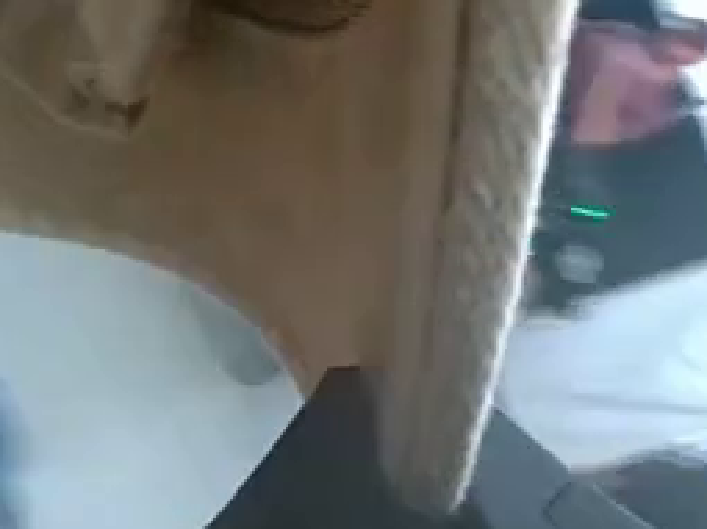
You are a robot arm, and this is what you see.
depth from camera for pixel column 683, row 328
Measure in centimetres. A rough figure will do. Roughly 312 cm.
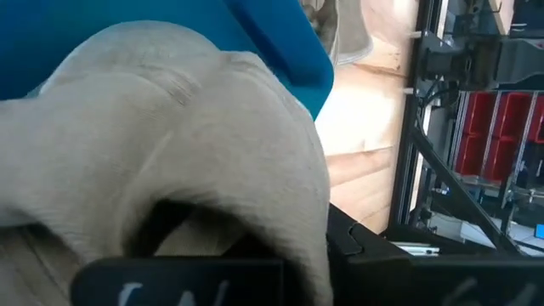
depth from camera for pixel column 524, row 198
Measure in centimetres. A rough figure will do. Roughly 346 cm.
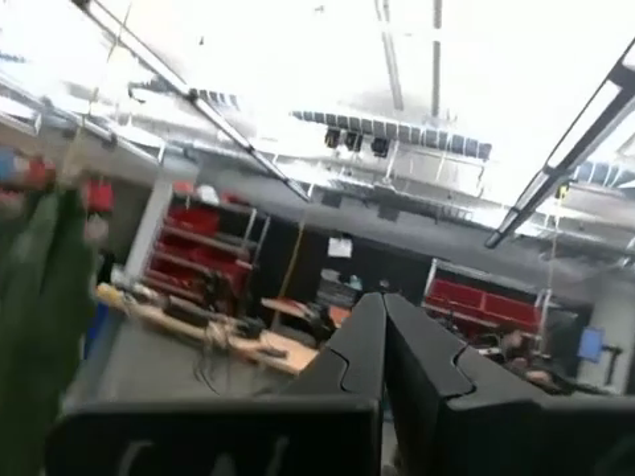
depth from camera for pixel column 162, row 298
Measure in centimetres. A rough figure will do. Roughly 276 cm.
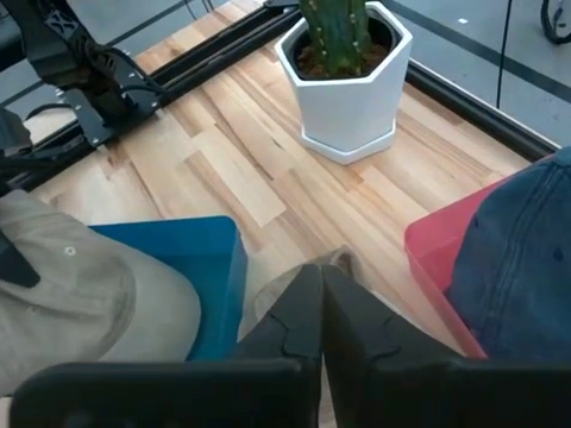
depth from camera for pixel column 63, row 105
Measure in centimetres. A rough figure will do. Roughly 70 cm.
